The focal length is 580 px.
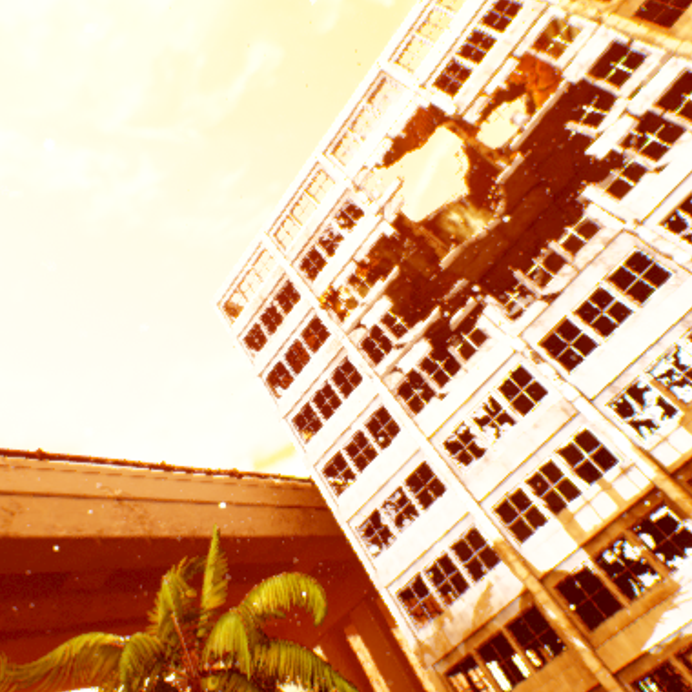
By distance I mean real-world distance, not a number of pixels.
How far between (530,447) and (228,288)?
18976 millimetres

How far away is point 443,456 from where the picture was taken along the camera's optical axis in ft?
71.8

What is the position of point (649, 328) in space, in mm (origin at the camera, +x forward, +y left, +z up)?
(18560, -8999, 473)

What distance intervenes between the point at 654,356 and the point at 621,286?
479cm

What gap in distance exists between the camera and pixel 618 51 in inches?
913

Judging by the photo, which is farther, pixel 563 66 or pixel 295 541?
pixel 295 541

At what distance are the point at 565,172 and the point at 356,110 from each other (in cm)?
1021

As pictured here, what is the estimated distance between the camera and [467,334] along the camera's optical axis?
2404 centimetres

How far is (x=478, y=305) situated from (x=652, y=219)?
612 centimetres

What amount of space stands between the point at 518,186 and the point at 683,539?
14311 mm

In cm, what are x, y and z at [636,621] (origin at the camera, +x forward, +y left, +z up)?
(1691, -802, -775)

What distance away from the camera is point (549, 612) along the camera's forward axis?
18.2 meters

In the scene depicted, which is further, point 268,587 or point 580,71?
point 580,71

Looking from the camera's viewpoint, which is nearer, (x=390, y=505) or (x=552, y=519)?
(x=552, y=519)

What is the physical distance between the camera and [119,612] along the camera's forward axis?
22985 mm

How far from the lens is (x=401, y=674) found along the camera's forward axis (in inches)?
1173

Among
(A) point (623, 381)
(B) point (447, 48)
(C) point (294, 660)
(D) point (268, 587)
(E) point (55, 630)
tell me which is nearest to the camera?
(C) point (294, 660)

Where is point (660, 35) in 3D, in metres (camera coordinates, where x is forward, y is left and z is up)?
(20.46, -10.07, 10.05)

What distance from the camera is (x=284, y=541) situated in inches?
1029

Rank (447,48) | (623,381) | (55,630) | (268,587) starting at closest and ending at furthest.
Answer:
(268,587) → (623,381) → (55,630) → (447,48)

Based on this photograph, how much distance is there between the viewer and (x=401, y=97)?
27251 mm

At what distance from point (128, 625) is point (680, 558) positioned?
2173cm

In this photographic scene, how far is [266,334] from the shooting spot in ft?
97.1
